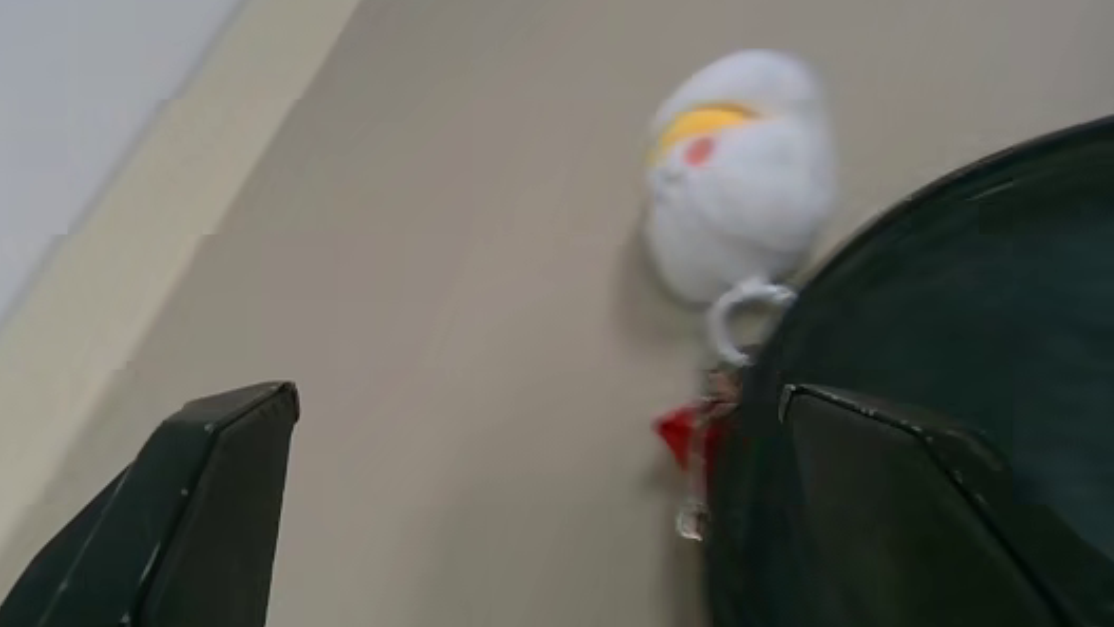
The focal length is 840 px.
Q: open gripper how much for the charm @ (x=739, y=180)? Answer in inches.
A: 2.0 in
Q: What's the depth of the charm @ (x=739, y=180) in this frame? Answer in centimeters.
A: 21.5 cm
